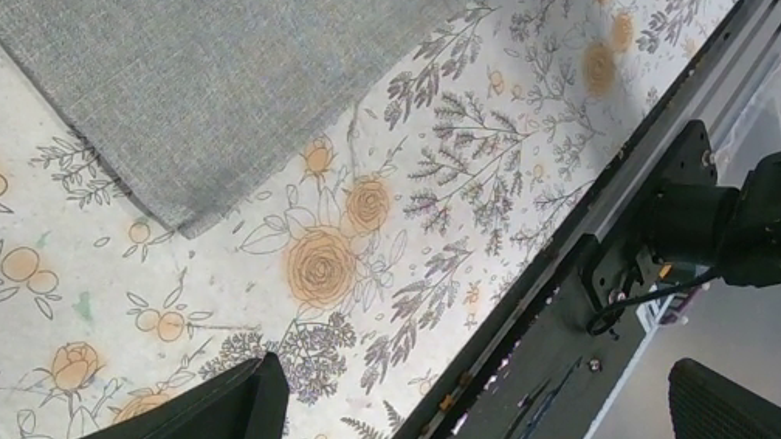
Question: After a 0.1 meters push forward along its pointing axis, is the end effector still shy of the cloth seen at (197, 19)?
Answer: Yes

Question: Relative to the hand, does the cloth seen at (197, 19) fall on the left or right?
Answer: left

